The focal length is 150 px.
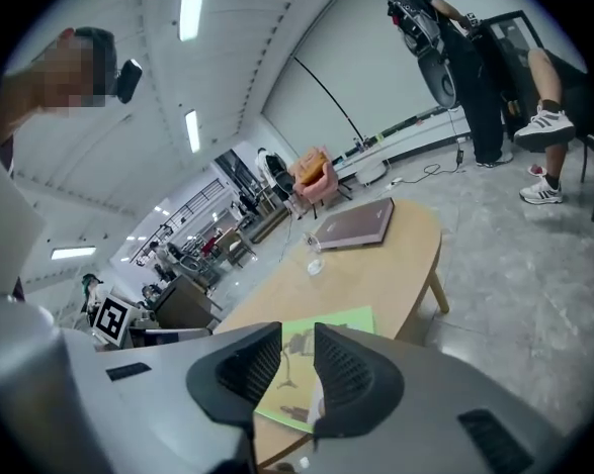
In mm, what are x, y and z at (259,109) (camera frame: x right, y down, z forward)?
(-943, -3298, 3298)

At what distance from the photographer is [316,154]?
2.38 meters

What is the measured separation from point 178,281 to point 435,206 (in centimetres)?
261.0

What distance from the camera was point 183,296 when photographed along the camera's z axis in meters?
1.42

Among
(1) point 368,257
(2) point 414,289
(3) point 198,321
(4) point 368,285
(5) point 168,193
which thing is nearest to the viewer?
(2) point 414,289

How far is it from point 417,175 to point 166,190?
17.300 feet

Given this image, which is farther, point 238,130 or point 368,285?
point 238,130

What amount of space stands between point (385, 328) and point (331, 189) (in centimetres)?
215.6

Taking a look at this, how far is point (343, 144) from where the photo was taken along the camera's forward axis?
112.19 inches

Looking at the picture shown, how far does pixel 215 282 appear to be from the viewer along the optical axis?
12.450ft

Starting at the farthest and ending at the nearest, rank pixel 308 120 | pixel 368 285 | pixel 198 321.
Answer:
pixel 308 120 > pixel 198 321 > pixel 368 285

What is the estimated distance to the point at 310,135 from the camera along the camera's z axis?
320.7 centimetres

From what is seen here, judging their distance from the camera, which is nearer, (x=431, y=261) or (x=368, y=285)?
(x=431, y=261)

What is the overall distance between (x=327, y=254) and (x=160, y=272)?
5.33 metres

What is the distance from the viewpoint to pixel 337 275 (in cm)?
33.6

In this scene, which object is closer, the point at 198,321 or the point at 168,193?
the point at 198,321

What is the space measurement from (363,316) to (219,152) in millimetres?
5110

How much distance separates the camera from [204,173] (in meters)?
4.80

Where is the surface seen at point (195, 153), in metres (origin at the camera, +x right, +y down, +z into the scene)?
(-2.663, -2.277, 3.395)

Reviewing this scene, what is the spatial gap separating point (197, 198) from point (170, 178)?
4.396 ft

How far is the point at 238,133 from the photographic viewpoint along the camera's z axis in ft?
13.65

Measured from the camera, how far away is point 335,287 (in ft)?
1.01

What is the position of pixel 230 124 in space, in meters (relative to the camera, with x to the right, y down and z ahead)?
(-1.778, -3.065, 3.481)
